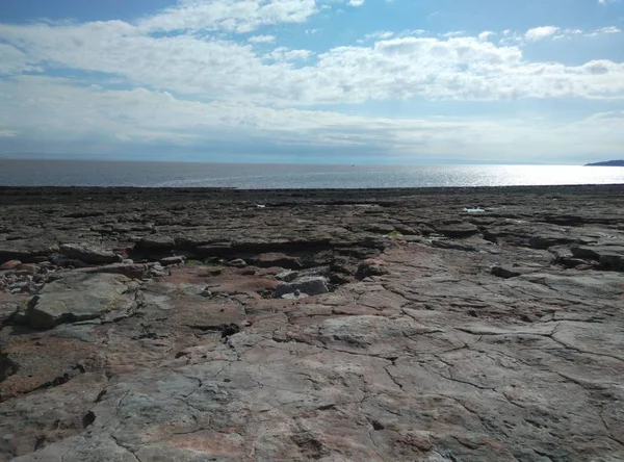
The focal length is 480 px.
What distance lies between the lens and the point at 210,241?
408 inches

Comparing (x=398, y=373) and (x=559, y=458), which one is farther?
(x=398, y=373)

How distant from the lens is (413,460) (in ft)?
8.71

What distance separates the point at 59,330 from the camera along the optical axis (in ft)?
16.2

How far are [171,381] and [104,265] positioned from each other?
494 centimetres

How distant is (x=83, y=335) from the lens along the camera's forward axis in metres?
4.82

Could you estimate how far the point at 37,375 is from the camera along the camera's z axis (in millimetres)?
4031

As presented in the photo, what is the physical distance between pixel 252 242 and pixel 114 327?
5.22m

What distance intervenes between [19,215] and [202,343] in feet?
50.6

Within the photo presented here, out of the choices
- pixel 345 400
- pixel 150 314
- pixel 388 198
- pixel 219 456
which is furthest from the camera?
pixel 388 198

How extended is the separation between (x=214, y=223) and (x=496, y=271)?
909cm

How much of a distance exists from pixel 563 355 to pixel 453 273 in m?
3.31

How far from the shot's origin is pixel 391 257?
841 centimetres

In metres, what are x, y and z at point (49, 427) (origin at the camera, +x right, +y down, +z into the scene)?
(-1.68, 1.25, 3.10)

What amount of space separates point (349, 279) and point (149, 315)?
10.3ft

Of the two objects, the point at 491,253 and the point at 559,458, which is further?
the point at 491,253

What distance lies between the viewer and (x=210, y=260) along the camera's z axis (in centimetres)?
944

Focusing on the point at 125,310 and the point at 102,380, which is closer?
the point at 102,380

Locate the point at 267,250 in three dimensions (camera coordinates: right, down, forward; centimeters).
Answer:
(-91, 40, 1002)

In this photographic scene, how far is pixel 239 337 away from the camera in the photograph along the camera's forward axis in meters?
4.48

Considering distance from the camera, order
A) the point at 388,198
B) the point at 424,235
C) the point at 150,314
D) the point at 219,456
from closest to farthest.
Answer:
1. the point at 219,456
2. the point at 150,314
3. the point at 424,235
4. the point at 388,198

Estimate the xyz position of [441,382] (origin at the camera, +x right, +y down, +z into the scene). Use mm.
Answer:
(961, 1123, 3592)

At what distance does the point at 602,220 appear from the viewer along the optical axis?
1424cm
